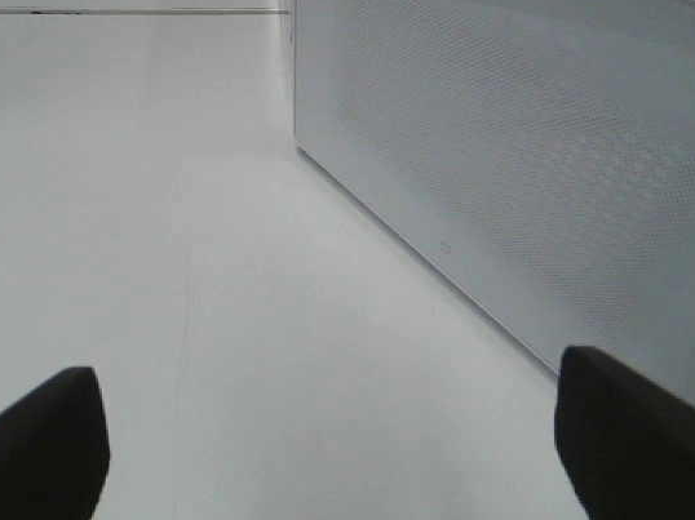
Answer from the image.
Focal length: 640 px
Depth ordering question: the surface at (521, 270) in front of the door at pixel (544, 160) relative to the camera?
No

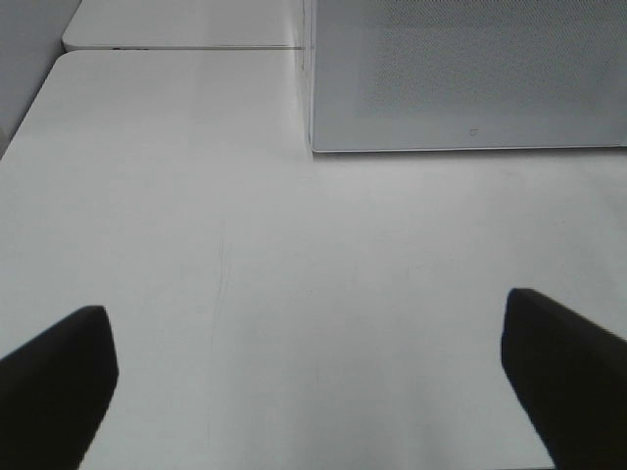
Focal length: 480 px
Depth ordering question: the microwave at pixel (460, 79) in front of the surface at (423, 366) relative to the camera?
No

